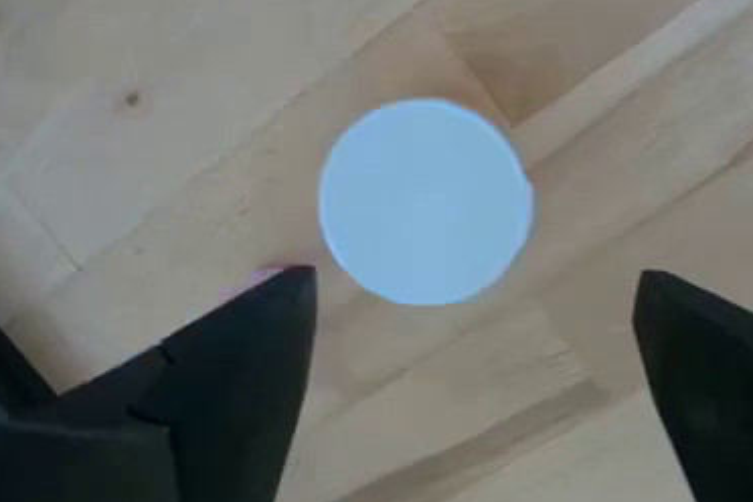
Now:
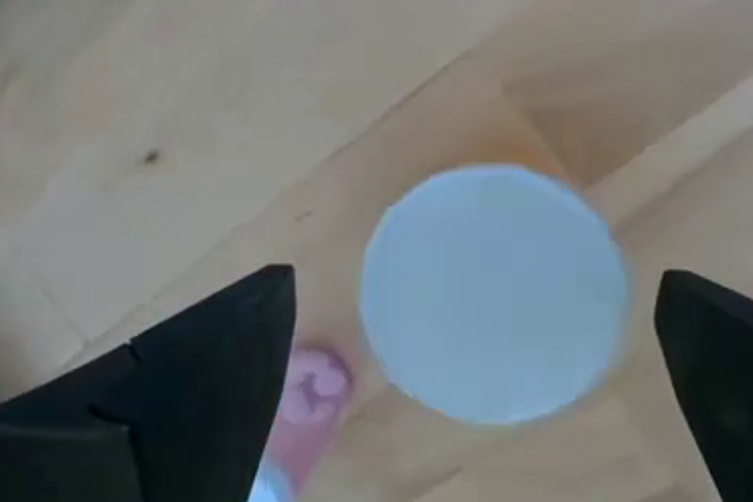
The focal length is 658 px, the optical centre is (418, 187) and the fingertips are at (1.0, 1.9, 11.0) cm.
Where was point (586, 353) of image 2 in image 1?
[497, 254]
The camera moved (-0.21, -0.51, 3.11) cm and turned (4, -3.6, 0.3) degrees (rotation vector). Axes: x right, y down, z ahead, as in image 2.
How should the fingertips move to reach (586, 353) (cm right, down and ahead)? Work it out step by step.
Match in image 1: (497, 254)
Lens distortion: small
With the camera's turn undone = (497, 254) rotated by (-4, 3.6, -0.3) degrees = (541, 301)
Shift in y = 301 - 353 = -52 px
Pixels from centre = 301 - 187 = 114 px
Depth = (focal length * move down - pixels from centre * move ahead) / shift = (658 * (-0.51) - 114 * 3.11) / (-52) = (-335.58 - 354.54) / (-52) = -690.12 / (-52) = 13.3 cm
Right of the camera = (x - centre x) * depth / focal length = (586 - 418) * 13.3 / 658 = 3.4 cm
Down from the camera = (y - centre y) * depth / focal length = (353 - 187) * 13.3 / 658 = 3.4 cm
Offset = (right, down, depth) - fingertips = (3.4, 3.4, 13.3) - (1.0, 1.9, 11.0) = (2.4, 1.5, 2.3) cm
Is that point where the fingertips would close? no
